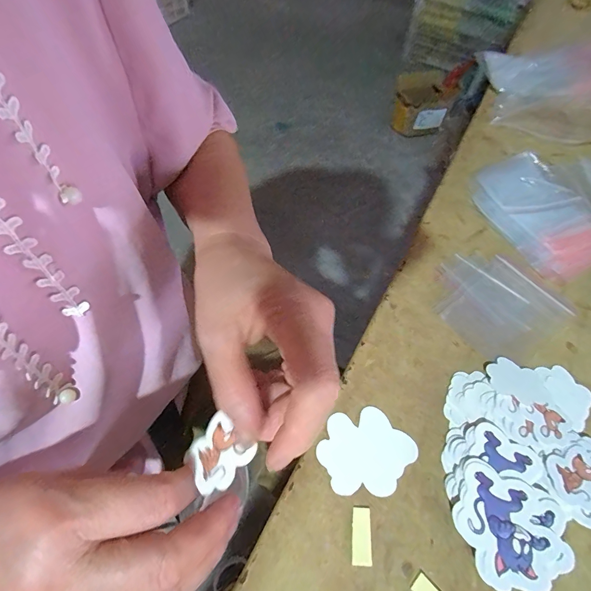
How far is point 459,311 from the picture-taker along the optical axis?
288 millimetres

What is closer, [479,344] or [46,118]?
[46,118]

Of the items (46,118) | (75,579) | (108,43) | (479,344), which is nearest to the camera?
(75,579)

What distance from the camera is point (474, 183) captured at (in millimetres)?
374

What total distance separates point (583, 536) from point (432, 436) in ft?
0.318

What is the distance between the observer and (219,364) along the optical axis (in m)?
0.181

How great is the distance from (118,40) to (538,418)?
1.208ft

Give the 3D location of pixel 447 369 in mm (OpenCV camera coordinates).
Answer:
(115, 56, 263)

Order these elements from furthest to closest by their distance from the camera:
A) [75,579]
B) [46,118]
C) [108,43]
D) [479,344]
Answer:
[479,344]
[108,43]
[46,118]
[75,579]

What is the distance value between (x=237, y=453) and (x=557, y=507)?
197mm

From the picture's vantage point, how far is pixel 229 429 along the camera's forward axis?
189mm

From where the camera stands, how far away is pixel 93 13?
0.202 metres

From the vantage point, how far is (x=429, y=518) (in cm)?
21.2

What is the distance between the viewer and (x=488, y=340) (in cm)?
27.4

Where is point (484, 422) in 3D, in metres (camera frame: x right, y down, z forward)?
(0.127, 0.085, 0.234)

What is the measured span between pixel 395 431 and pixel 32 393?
8.95 inches

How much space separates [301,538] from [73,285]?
200 millimetres

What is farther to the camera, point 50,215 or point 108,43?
point 108,43

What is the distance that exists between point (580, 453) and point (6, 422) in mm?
356

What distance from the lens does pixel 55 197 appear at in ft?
0.631

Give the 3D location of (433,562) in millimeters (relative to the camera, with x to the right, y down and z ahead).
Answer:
(79, 154, 200)

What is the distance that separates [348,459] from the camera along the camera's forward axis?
225mm

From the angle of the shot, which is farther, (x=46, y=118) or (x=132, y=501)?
(x=46, y=118)
